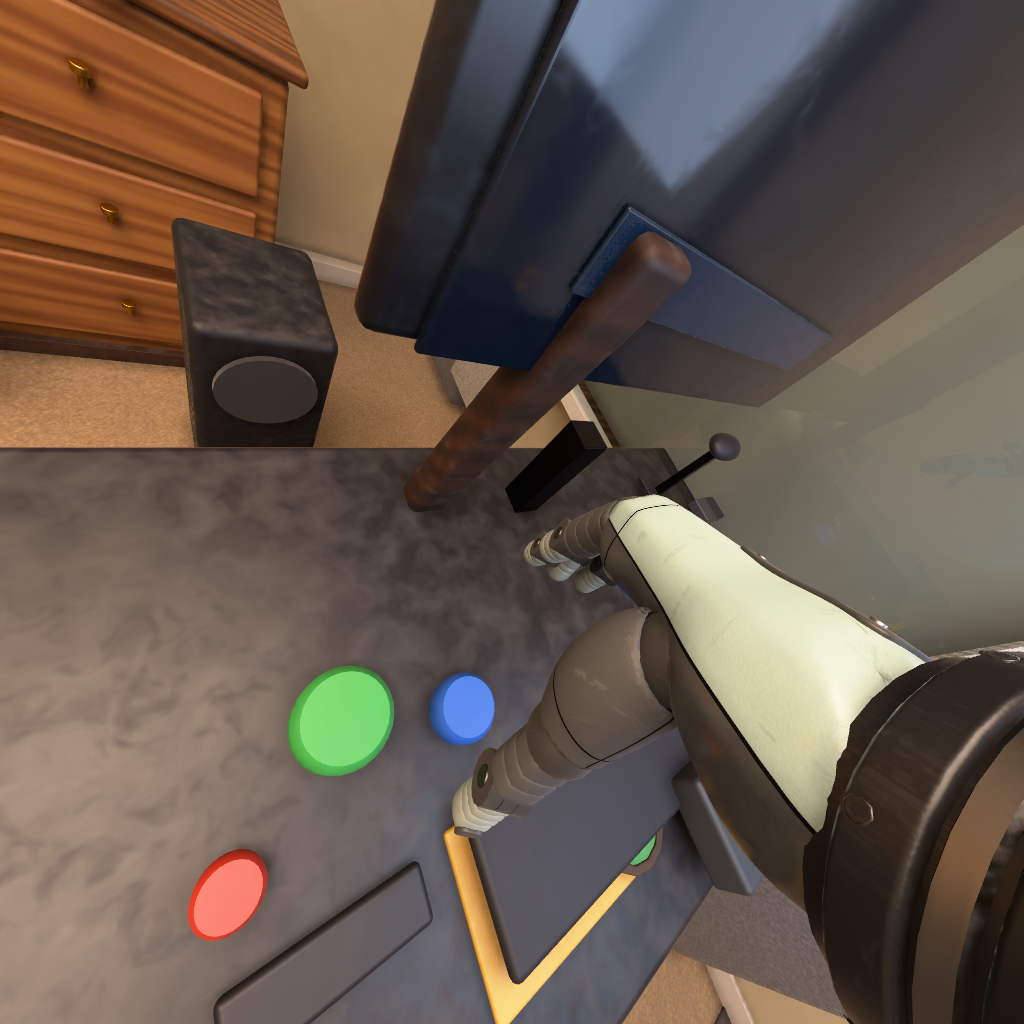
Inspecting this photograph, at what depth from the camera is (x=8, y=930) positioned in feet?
0.857

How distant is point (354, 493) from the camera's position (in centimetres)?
54.4

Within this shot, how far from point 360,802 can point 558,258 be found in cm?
50.0

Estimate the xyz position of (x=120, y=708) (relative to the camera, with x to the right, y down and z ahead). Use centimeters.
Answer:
(-33.0, 16.6, 33.5)

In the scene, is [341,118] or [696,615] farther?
[341,118]

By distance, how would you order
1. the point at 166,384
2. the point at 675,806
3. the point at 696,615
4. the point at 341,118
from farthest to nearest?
the point at 341,118 > the point at 166,384 > the point at 675,806 > the point at 696,615

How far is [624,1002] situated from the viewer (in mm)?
422

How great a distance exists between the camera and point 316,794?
37.3 cm

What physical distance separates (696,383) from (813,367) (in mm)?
258

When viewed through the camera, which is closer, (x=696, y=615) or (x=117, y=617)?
(x=696, y=615)

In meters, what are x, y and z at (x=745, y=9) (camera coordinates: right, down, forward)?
(0.105, -0.227, 0.179)

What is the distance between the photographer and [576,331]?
311 mm

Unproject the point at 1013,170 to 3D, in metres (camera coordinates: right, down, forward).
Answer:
(0.453, -0.308, 0.359)

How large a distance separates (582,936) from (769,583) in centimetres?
55.6

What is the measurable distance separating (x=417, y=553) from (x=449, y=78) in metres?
0.463

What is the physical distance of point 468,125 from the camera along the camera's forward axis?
0.185 meters

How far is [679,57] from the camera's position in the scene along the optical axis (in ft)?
0.610

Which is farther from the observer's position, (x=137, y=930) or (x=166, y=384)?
(x=166, y=384)

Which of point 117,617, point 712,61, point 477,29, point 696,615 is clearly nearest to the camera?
point 696,615

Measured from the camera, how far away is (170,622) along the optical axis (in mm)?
378

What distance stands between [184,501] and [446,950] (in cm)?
51.6

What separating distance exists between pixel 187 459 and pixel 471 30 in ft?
1.579

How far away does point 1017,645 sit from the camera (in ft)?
1.999
